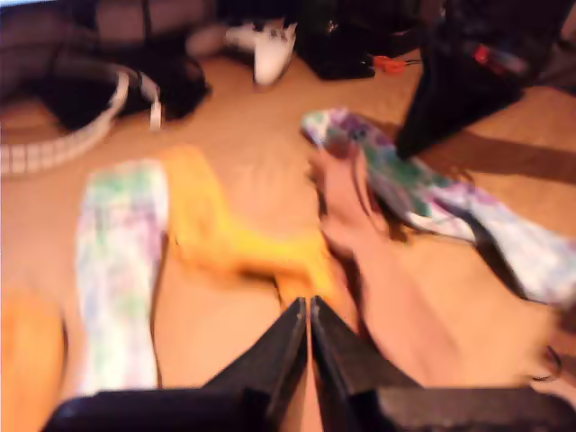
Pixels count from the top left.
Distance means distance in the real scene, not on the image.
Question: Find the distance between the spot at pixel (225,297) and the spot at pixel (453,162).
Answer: 312 millimeters

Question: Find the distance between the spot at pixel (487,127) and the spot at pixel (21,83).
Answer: 581 millimeters

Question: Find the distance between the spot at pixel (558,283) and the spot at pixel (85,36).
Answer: 576 millimeters

